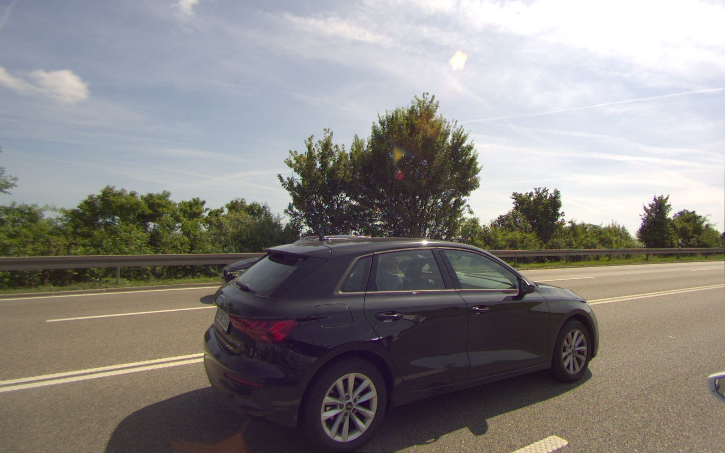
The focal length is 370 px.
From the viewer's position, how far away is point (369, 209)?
60.5 feet

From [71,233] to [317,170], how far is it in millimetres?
8667

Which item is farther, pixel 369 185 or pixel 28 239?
pixel 369 185

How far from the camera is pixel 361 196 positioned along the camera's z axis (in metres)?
20.2

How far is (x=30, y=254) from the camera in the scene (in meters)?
9.02

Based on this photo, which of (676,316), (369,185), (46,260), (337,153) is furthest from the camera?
(369,185)

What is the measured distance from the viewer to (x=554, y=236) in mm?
23099

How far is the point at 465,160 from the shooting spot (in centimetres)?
1937

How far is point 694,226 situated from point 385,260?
41.4 metres

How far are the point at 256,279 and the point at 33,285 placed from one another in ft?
29.8

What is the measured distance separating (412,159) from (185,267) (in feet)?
53.0

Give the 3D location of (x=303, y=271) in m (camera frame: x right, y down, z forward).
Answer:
(-0.40, 0.26, 2.37)

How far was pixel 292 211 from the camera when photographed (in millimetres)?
15769

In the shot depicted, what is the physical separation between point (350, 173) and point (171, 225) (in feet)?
24.4

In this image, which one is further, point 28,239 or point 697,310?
point 28,239

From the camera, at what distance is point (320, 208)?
15941 mm

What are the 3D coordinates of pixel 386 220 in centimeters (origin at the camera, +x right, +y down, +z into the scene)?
(102, -39, 1767)

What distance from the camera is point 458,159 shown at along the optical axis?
63.2 ft

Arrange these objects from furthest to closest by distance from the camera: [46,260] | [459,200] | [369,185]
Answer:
1. [459,200]
2. [369,185]
3. [46,260]

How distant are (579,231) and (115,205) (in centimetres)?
2586

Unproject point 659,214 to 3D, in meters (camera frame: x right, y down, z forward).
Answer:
(24.27, -1.13, 30.61)

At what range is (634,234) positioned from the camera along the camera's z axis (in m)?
31.0

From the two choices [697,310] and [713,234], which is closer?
[697,310]
